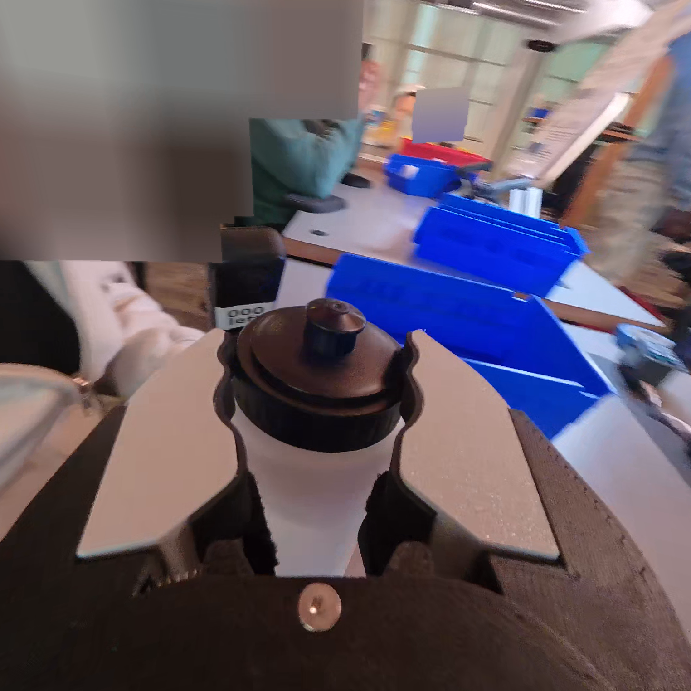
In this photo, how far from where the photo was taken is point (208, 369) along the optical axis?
100 millimetres

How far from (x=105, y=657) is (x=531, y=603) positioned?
5.9 cm

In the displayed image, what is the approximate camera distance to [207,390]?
0.09 meters

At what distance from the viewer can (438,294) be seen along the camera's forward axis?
0.53 metres

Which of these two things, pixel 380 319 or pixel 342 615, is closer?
pixel 342 615

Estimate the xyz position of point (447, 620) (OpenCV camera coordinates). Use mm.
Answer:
(13, 37, 49)

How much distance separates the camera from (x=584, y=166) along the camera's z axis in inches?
153.74

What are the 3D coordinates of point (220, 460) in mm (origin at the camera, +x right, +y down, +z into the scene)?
(-26, 24, 73)

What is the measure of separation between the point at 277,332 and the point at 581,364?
396 millimetres

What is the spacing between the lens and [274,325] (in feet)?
0.43

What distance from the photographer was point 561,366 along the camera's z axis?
1.456 feet

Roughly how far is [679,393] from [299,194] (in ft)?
2.79

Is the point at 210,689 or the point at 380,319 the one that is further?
the point at 380,319

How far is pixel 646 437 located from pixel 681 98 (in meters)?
1.23

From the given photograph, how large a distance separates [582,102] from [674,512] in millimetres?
1021

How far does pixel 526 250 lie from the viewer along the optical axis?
701 mm

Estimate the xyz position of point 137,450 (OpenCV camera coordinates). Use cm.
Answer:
(-4.5, 2.2, 7.4)

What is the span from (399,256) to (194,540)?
74.1 centimetres

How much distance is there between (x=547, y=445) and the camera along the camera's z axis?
8.4cm

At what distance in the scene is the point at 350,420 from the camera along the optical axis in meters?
0.11

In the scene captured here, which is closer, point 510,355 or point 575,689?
point 575,689
